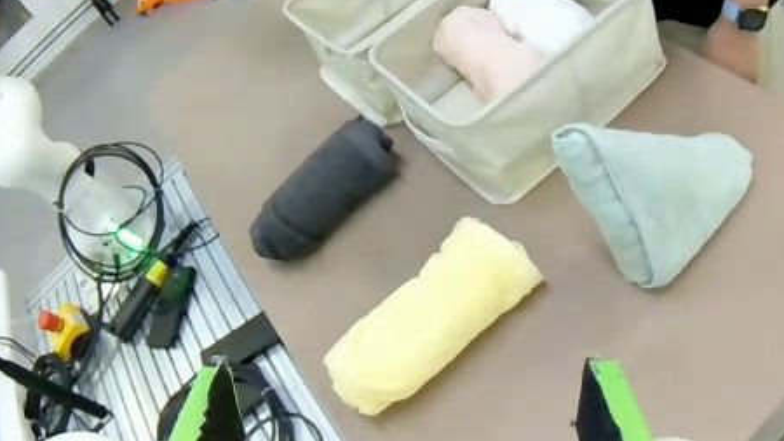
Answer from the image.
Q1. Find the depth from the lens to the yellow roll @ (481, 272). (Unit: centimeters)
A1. Around 59.1 centimeters.

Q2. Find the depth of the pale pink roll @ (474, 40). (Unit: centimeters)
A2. Around 75.0 centimeters.

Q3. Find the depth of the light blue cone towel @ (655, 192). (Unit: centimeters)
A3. Around 50.2 centimeters.

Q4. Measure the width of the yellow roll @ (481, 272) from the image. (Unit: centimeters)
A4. 8.2 centimeters wide.

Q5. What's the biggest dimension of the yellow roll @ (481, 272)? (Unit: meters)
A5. I'd guess 0.217 meters.

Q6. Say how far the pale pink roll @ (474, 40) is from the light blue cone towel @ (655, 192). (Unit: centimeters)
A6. They're about 33.4 centimeters apart.

